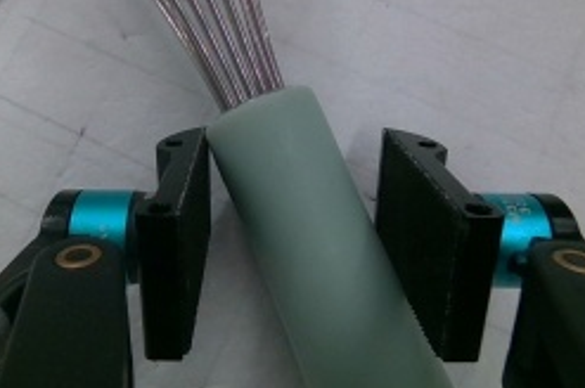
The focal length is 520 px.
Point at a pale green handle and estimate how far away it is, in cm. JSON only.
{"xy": [373, 374], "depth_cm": 7.8}
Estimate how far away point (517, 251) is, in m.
0.07
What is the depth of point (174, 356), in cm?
7.2
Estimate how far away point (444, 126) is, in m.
0.12
